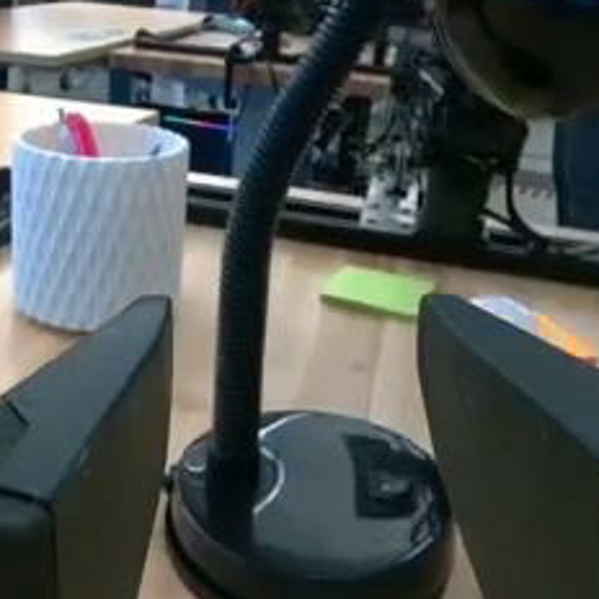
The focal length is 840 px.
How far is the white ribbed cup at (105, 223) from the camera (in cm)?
53.4
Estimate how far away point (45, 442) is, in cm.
6.6
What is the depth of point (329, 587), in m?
0.311
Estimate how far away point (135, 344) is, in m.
0.087
